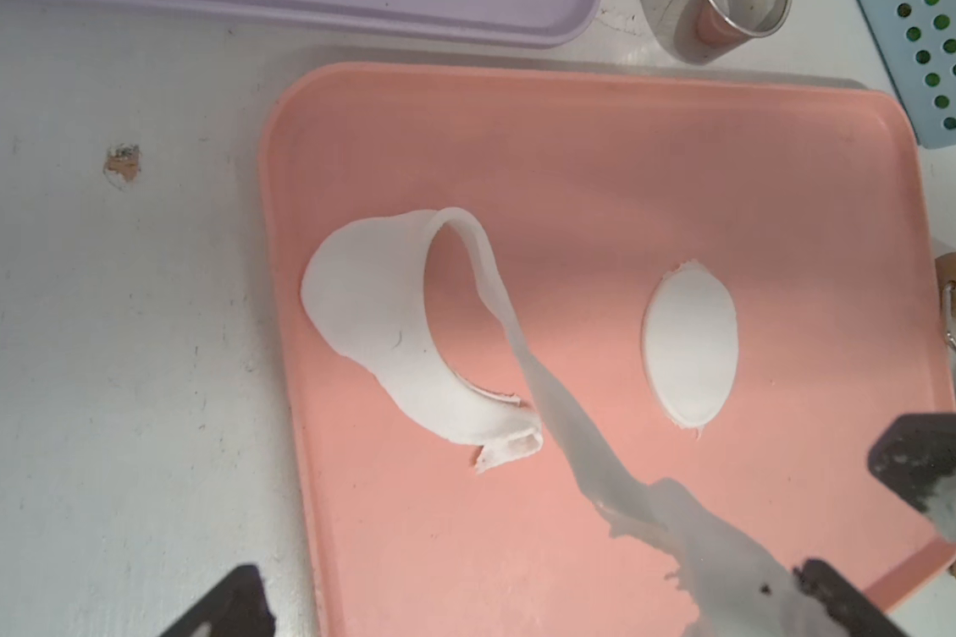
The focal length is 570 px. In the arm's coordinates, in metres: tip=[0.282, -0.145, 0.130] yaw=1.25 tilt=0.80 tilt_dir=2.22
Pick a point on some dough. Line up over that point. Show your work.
Dough: at (390, 326)
Spot straight below the gripper: (320, 449)
Error right in the image ≈ 0.023 m
Error up in the image ≈ 0.039 m
Image right, in the arm's axes = (cos(yaw), sin(yaw)) = (cos(1.25), sin(1.25)) = (0.315, 0.949)
Image up, in the arm's axes = (-sin(yaw), cos(yaw)) = (-0.949, 0.315)
Move = error right · image right + error up · image up = 0.023 · (0.315, 0.949) + 0.039 · (-0.949, 0.315) = (-0.030, 0.034) m
Goal = tip + move = (0.282, -0.145) + (-0.030, 0.034) = (0.252, -0.111) m
Length of the move = √((-0.030)² + 0.034²) = 0.045 m
Lined up before moving (within 0.02 m)? 0.045 ≥ 0.02, so no
